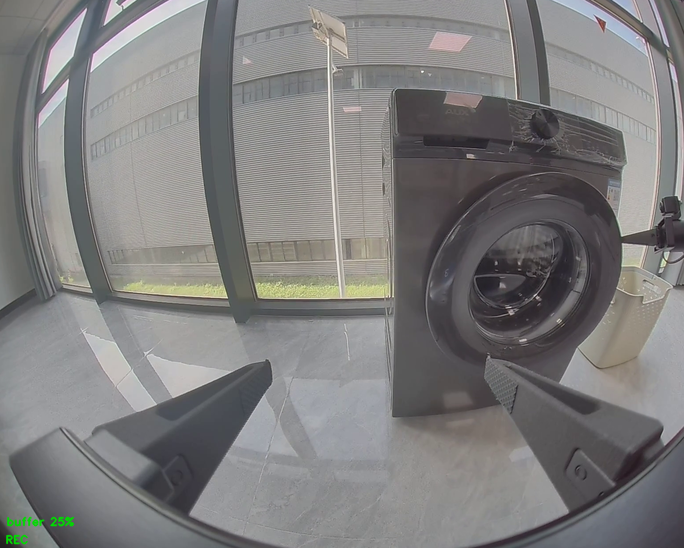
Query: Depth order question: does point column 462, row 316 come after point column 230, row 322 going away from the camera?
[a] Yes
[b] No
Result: b
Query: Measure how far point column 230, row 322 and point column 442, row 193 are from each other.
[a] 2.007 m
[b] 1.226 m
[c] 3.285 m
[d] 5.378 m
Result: b
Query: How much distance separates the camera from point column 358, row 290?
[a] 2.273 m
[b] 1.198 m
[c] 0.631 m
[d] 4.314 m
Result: b
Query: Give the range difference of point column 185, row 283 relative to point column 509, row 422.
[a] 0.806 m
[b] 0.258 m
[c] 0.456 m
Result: a
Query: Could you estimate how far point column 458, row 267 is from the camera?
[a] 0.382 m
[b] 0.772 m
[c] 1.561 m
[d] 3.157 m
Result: a
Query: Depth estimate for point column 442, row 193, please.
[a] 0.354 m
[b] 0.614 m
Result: a
